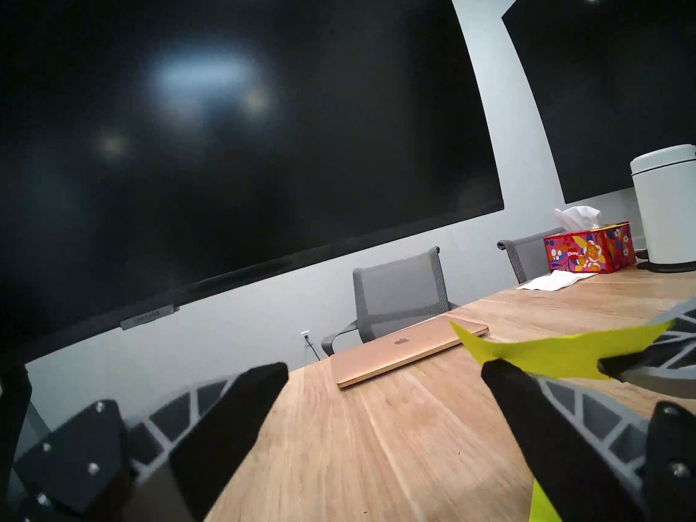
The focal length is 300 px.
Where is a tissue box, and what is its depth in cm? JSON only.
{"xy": [602, 250], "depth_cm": 73.4}
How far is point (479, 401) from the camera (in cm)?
35.3
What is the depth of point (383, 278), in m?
1.41
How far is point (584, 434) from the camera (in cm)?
6.2
